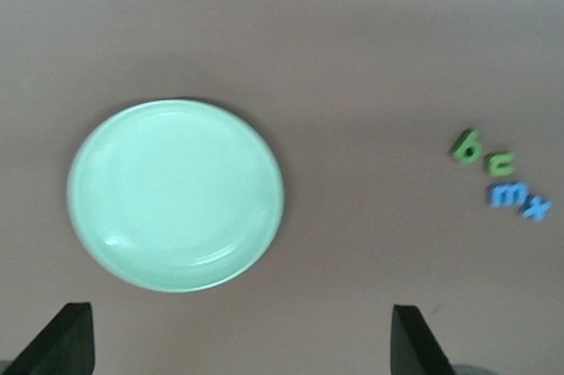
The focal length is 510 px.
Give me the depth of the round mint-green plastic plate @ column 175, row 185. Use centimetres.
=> 50.2 cm
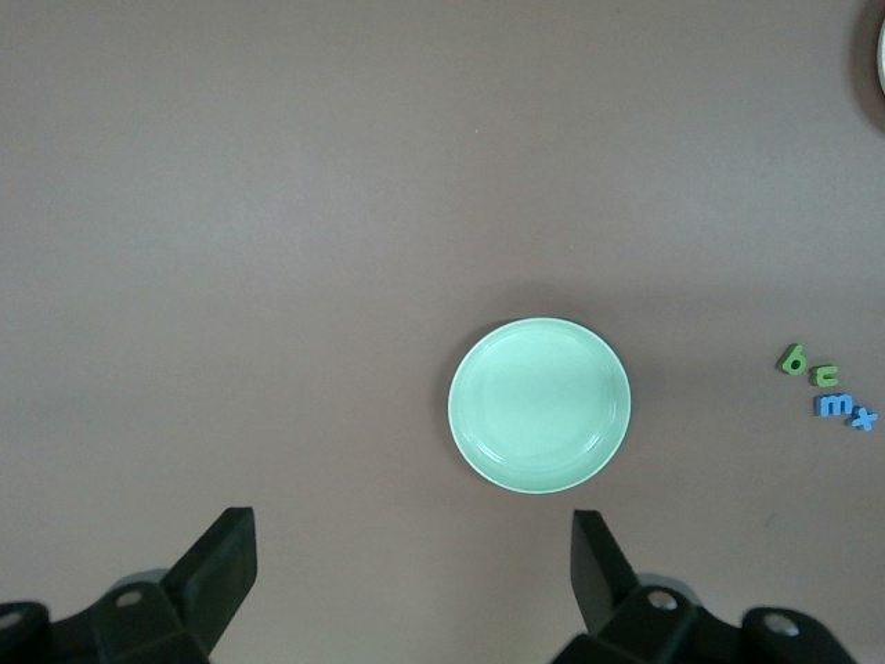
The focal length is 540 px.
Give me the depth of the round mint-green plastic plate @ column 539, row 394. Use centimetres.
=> 60.7 cm
